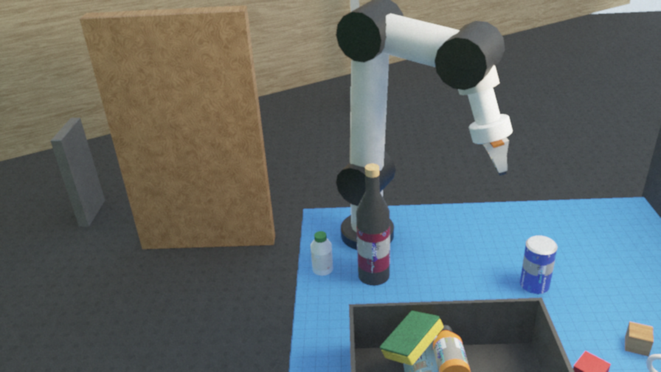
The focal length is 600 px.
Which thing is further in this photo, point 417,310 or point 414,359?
point 417,310

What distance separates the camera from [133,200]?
97.92 inches

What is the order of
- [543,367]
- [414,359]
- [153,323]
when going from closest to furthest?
[414,359]
[543,367]
[153,323]

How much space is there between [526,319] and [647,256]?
1.516ft

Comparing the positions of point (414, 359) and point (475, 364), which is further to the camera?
point (475, 364)

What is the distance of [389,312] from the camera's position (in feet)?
3.875

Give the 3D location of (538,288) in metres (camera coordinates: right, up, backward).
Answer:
(0.467, -0.231, -1.335)

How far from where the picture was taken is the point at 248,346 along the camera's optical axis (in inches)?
83.09

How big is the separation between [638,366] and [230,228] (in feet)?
5.716

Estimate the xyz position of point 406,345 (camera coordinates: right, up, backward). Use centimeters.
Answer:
(13.6, -28.7, -107.0)

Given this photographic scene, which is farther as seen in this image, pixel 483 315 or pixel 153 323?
pixel 153 323

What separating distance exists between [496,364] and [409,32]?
685 millimetres

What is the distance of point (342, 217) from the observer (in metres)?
1.646

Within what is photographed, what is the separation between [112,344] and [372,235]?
51.01 inches

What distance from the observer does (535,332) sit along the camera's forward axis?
1192 millimetres

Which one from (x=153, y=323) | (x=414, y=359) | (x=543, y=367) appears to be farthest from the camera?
(x=153, y=323)

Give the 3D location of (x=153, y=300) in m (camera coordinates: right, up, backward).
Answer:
(-0.697, -0.451, -2.339)

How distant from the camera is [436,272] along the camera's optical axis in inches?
56.28

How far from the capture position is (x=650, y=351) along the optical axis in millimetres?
1174

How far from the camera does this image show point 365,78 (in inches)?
50.67

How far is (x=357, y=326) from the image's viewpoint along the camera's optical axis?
1.202 meters

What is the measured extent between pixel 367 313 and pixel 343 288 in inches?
8.70

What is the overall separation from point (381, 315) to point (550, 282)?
16.90 inches
